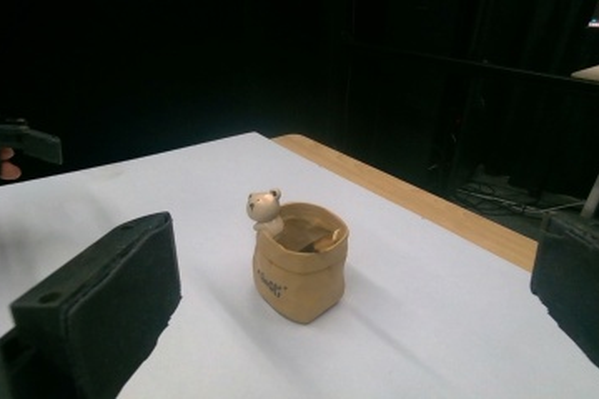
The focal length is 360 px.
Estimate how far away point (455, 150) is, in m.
1.597
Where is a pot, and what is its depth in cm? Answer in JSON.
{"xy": [300, 270], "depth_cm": 27.5}
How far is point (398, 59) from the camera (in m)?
1.265
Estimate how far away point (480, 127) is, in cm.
166.4
